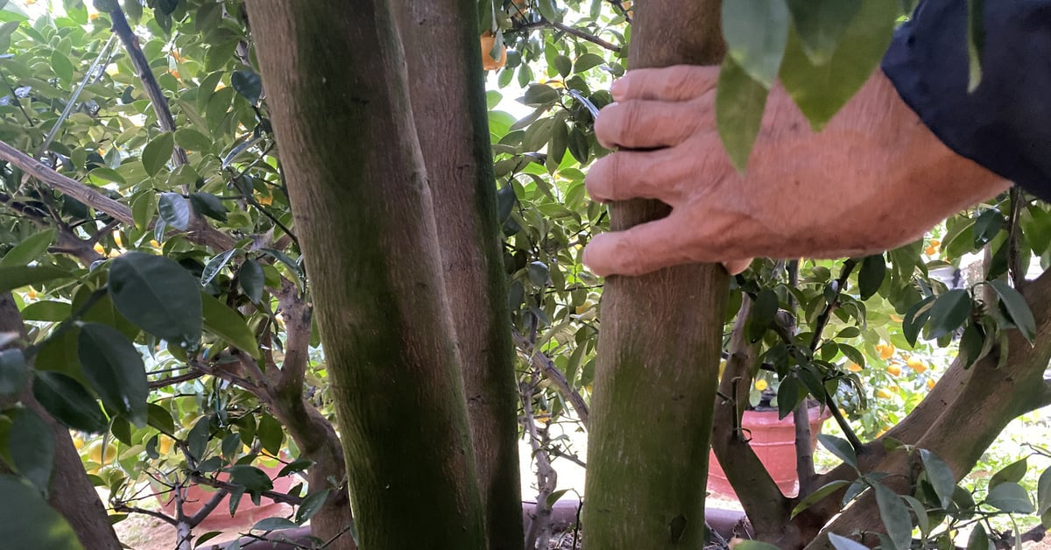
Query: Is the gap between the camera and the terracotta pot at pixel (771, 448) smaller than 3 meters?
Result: Yes
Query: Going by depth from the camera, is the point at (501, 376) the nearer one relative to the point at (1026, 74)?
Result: No
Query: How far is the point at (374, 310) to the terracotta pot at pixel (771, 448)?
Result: Approximately 1.16 meters
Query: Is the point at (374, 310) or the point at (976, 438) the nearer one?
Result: The point at (374, 310)
